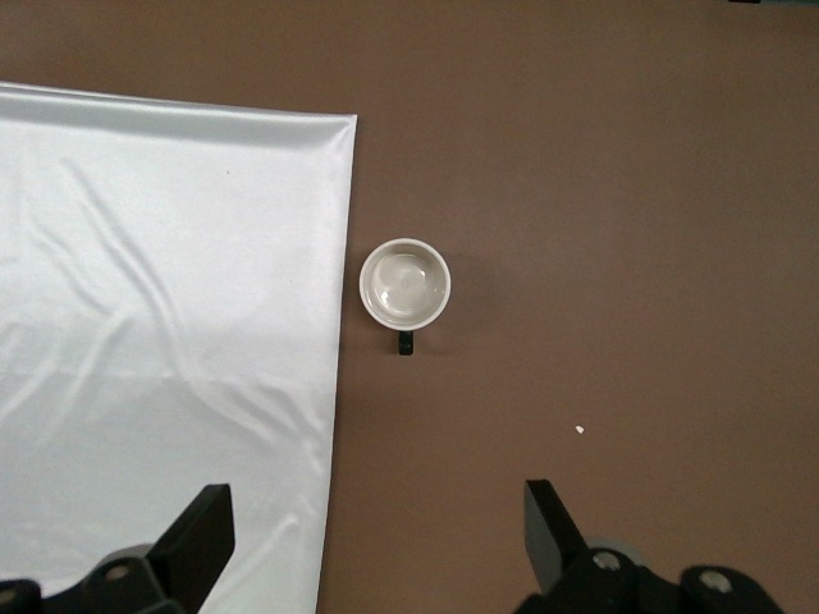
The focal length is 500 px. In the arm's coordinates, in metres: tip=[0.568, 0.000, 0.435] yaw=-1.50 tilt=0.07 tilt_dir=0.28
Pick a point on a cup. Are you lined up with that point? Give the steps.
Cup: at (405, 282)
Spot straight below the gripper: (405, 344)
Error right in the picture ≈ 0.000 m
Error up in the picture ≈ 0.072 m
Picture right, in the arm's axes = (cos(yaw), sin(yaw)) = (cos(-1.50), sin(-1.50)) = (0.071, -0.997)
Picture up, in the arm's axes = (-sin(yaw), cos(yaw)) = (0.997, 0.071)
Move = error right · picture right + error up · picture up = 0.000 · (0.071, -0.997) + 0.072 · (0.997, 0.071) = (0.072, 0.005) m
Goal = tip + move = (0.568, 0.000) + (0.072, 0.005) = (0.640, 0.005) m
Length of the move = √(0.072² + 0.005²) = 0.072 m
Lined up (within 0.02 m)? 0.072 ≥ 0.02, so no
